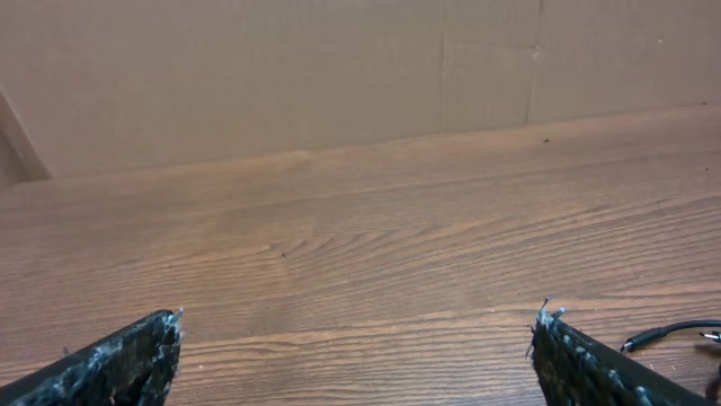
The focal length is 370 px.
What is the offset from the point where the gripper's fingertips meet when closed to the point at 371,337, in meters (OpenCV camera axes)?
(0.008, 0.071, 0.191)

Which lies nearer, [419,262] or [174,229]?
[419,262]

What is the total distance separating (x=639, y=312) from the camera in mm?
280

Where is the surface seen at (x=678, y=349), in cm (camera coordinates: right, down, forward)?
(22.1, 10.1, 25.2)

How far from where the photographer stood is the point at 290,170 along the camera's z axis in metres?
0.55

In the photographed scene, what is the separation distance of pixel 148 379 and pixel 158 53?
574mm

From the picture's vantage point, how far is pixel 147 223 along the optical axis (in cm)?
46.7

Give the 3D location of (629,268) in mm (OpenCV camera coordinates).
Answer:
(235, 58, 319)

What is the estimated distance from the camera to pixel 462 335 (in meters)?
0.28

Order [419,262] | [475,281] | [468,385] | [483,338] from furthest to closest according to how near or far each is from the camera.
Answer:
1. [419,262]
2. [475,281]
3. [483,338]
4. [468,385]

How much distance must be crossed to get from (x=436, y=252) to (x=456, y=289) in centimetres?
5.2

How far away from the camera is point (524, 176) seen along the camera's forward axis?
0.47m

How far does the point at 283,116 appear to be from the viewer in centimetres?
58.7

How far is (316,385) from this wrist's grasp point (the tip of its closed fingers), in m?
0.19

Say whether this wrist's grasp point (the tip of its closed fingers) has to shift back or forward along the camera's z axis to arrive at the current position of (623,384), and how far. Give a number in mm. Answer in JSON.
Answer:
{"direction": "back", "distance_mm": 30}

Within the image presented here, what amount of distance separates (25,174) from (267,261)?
53.7 cm

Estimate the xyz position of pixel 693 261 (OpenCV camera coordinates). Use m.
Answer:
(0.292, 0.051, 0.319)

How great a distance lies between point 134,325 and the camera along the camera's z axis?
0.262 feet

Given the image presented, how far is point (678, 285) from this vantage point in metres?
0.30

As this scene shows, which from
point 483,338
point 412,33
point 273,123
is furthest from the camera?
point 273,123

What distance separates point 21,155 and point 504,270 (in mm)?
751

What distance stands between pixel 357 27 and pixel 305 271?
1.200ft

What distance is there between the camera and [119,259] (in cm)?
40.6

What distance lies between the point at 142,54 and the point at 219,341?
0.45 meters

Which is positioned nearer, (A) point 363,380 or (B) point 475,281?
(A) point 363,380

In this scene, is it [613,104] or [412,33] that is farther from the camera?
[613,104]

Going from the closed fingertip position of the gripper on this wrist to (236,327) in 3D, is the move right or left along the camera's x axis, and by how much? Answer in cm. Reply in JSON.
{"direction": "left", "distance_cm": 10.5}
